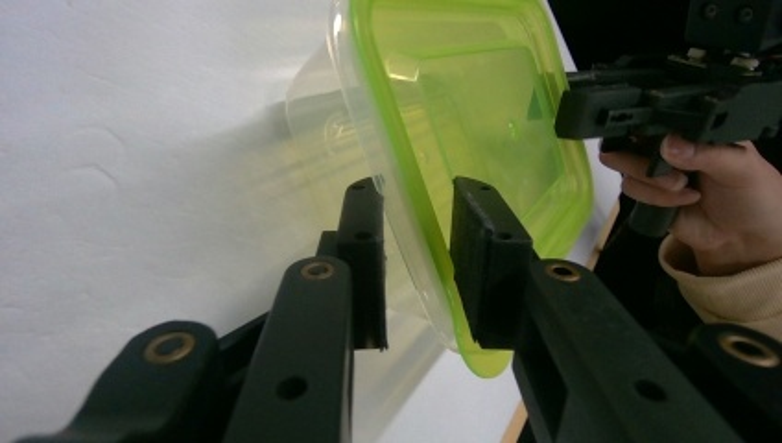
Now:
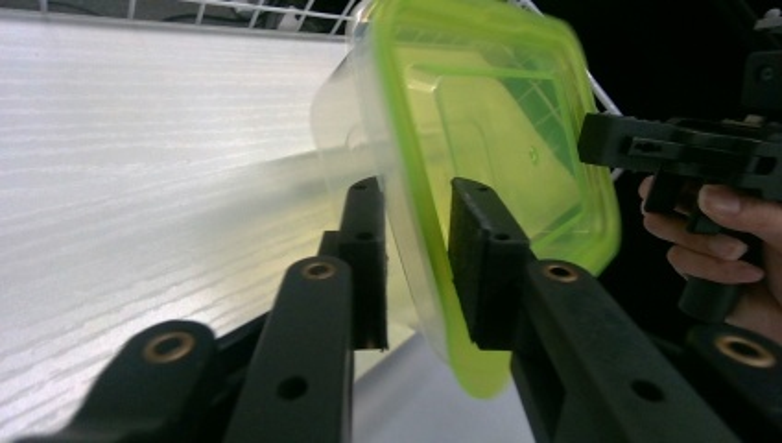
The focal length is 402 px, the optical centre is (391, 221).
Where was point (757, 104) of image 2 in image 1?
moved
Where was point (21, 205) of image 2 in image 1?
out of view
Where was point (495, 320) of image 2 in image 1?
on the gripper
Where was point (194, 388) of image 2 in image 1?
on the gripper
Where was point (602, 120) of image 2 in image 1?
moved
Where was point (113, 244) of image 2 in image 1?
out of view
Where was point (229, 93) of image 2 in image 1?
out of view
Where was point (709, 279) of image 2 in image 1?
moved
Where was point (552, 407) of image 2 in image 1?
on the gripper
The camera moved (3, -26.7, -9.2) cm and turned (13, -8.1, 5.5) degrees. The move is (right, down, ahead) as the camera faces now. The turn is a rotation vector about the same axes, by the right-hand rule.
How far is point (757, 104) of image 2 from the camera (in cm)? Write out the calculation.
In image 1: it moved, so can't triangulate
Estimated depth ≈ 21.8 cm
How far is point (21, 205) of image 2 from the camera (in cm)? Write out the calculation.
In image 1: out of view, so can't triangulate
Estimated depth ≈ 25.9 cm
